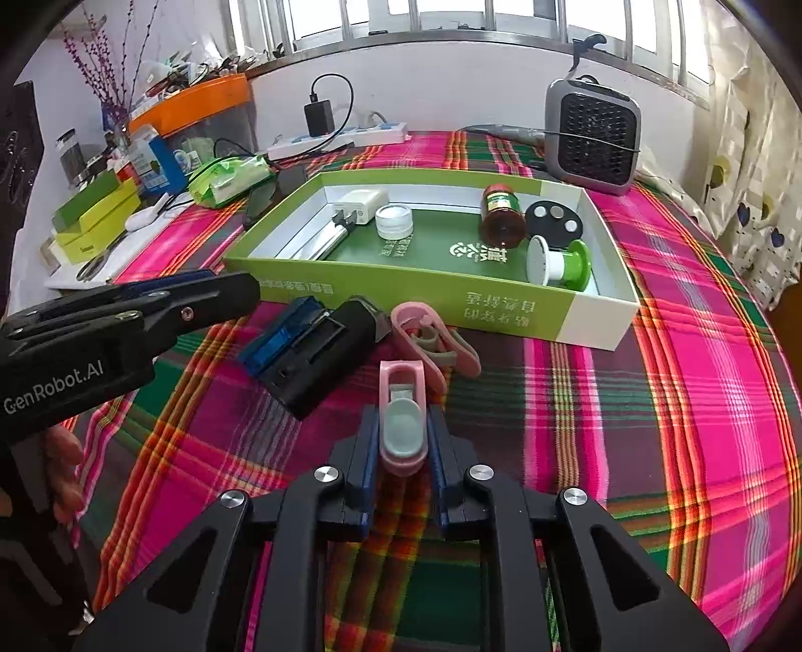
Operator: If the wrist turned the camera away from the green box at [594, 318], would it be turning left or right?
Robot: left
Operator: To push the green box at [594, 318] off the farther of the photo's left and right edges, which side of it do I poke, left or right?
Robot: right
